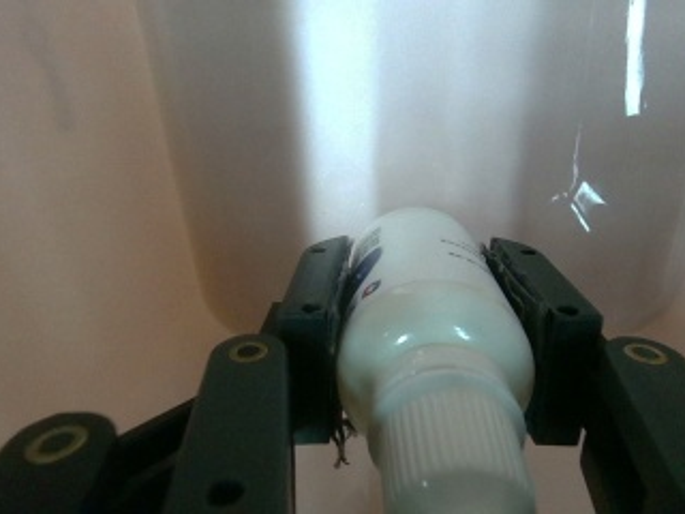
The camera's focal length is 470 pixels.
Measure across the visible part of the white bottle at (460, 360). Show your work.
True size ≈ 3.1 cm
Edges: (339, 360), (531, 360)
Size in the image = 531 - 339 = 192 px
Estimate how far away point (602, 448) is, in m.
0.069
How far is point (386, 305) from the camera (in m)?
0.074
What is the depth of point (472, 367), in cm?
6.6
